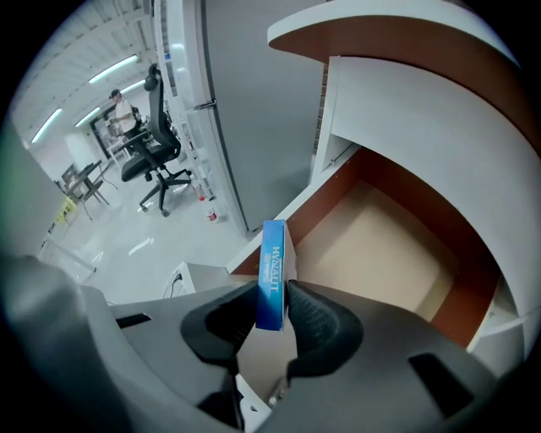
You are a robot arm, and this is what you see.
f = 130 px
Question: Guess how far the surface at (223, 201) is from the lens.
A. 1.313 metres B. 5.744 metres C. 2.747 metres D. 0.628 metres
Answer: D

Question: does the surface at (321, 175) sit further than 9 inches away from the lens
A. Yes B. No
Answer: B

